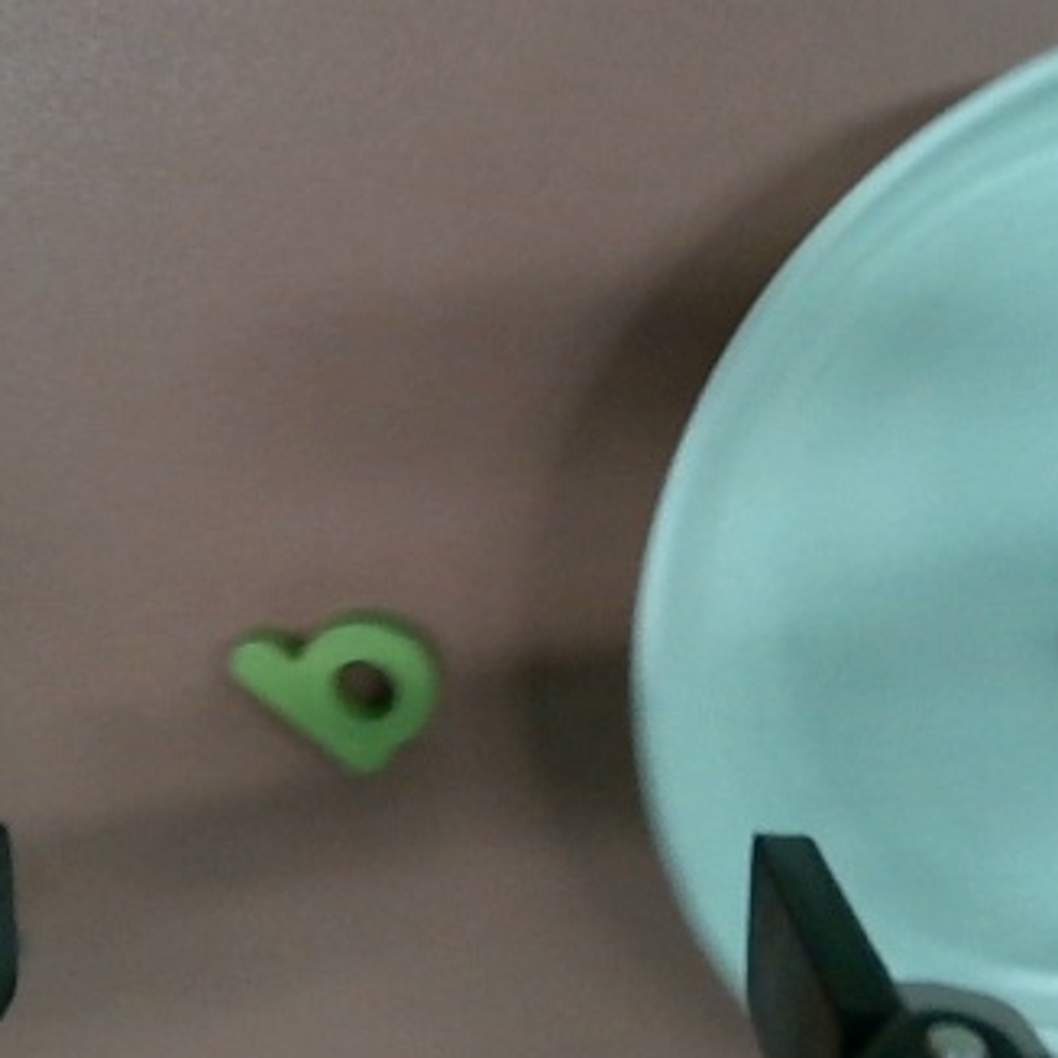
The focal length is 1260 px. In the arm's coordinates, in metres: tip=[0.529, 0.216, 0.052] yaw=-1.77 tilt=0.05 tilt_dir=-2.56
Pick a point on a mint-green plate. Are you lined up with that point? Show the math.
Mint-green plate: at (952, 370)
Spot straight below the gripper: (397, 703)
Offset right in the image ≈ 0.093 m
Offset up in the image ≈ 0.058 m
Image right, in the arm's axes = (cos(yaw), sin(yaw)) = (cos(-1.77), sin(-1.77)) = (-0.198, -0.980)
Image up, in the arm's axes = (-sin(yaw), cos(yaw)) = (0.980, -0.198)
Move = offset right × image right + offset up × image up = 0.093 × (-0.198, -0.980) + 0.058 × (0.980, -0.198) = (0.038, -0.103) m
Target = tip + move = (0.529, 0.216) + (0.038, -0.103) = (0.567, 0.113) m
Distance to move = √(0.038² + (-0.103)²) = 0.110 m
Lined up (within 0.02 m)? 0.110 ≥ 0.02, so no
